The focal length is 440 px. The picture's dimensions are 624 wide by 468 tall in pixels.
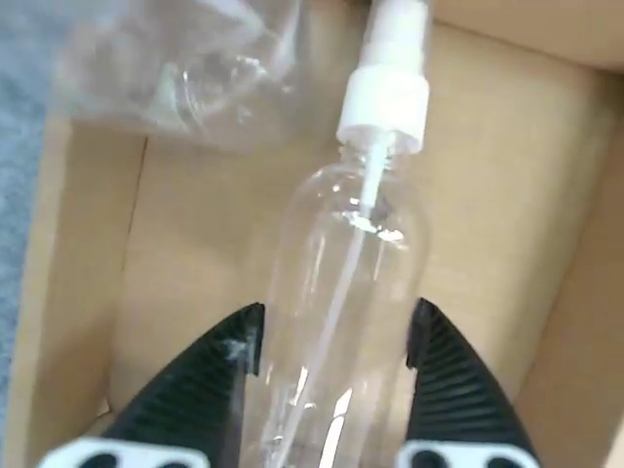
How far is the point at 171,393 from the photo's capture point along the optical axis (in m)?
0.09

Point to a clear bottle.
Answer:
(341, 253)

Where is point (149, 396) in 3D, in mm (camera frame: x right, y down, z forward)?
(-34, 32, 86)

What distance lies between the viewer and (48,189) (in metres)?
0.10

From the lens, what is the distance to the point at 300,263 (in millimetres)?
132

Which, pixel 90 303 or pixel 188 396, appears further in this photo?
pixel 90 303

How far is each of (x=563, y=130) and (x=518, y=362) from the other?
77mm

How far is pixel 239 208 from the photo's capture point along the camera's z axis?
0.14m

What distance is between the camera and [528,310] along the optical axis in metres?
0.15

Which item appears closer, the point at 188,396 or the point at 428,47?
the point at 188,396

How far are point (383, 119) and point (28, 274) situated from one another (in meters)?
0.09

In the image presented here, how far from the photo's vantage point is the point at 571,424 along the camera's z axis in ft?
0.41

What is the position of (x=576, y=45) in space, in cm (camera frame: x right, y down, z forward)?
(7.2, -5.4, 12.5)

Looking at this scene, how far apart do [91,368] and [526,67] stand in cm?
16.0

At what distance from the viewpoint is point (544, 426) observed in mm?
136

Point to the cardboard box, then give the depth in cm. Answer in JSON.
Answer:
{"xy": [507, 175], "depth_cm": 13.9}

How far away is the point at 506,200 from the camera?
140 millimetres

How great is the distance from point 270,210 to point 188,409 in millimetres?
69
